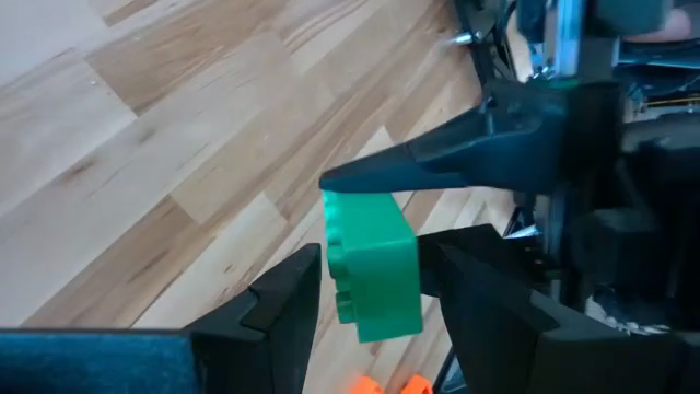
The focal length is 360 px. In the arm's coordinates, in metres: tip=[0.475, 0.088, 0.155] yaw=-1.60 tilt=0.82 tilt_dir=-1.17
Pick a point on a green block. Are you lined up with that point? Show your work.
Green block: pixel (374, 263)
Going straight down, the gripper lands at: (385, 262)
Gap right in the picture ≈ -0.013 m
Gap up in the picture ≈ 0.003 m
Picture right, in the arm's axes = (cos(yaw), sin(yaw)) = (cos(-1.60), sin(-1.60)) = (-0.029, -1.000)
Picture up, in the arm's axes = (-sin(yaw), cos(yaw)) = (1.000, -0.029)
Move = gap right × picture right + gap up × picture up = -0.013 × (-0.029, -1.000) + 0.003 × (1.000, -0.029) = (0.003, 0.013) m
Target = tip + move = (0.475, 0.088) + (0.003, 0.013) = (0.478, 0.101) m
Distance to move = √(0.003² + 0.013²) = 0.013 m
Lined up (within 0.02 m)? 0.013 < 0.02, so yes
